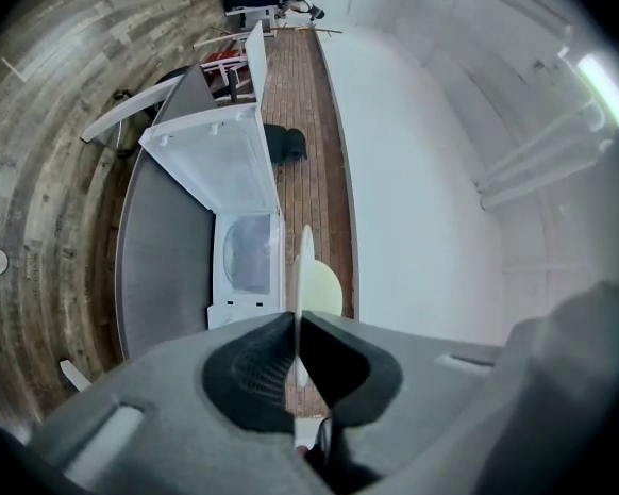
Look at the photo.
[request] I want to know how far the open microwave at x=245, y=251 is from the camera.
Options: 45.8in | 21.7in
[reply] 21.7in
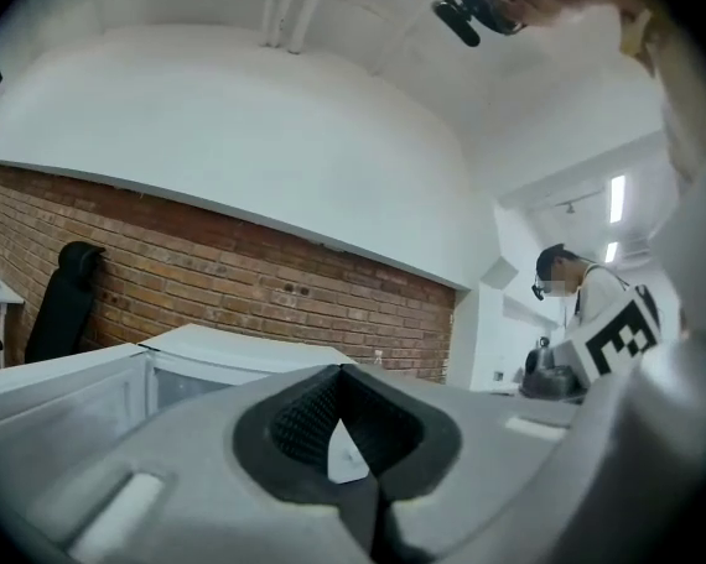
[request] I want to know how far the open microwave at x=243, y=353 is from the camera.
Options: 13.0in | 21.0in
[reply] 13.0in
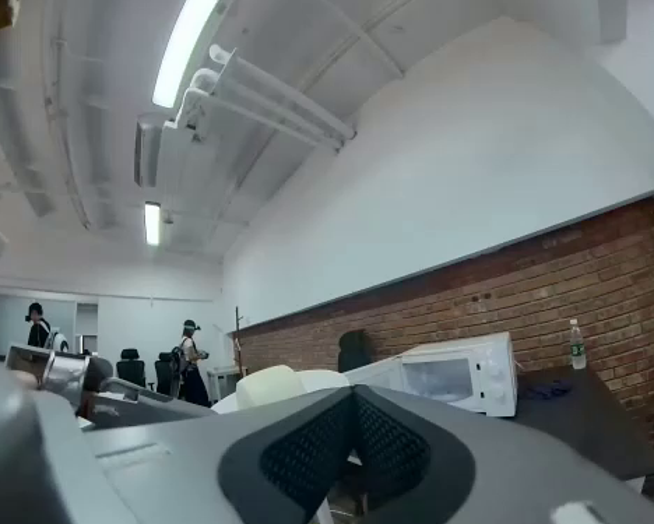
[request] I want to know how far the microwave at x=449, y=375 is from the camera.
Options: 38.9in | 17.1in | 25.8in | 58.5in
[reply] 25.8in
